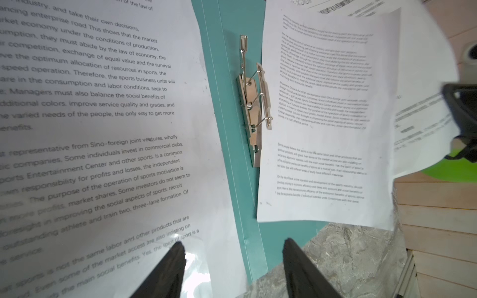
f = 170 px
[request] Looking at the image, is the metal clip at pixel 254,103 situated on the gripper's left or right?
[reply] right
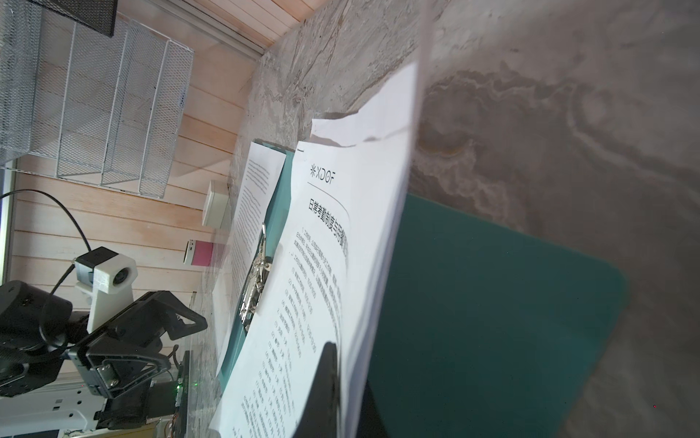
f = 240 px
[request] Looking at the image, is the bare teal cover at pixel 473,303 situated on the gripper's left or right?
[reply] right
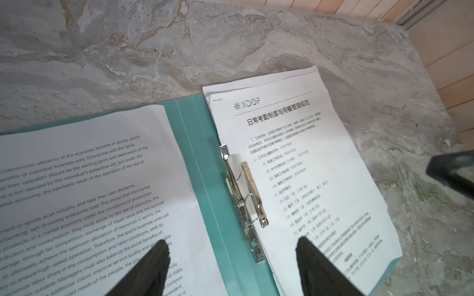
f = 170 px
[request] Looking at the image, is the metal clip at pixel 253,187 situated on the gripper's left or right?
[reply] right
